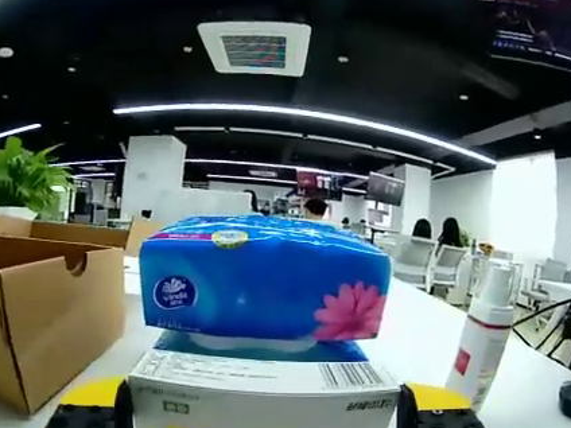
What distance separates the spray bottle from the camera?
0.14 m.
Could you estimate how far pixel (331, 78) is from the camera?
3.12 m.
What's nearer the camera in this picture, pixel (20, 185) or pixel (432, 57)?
Pixel (20, 185).
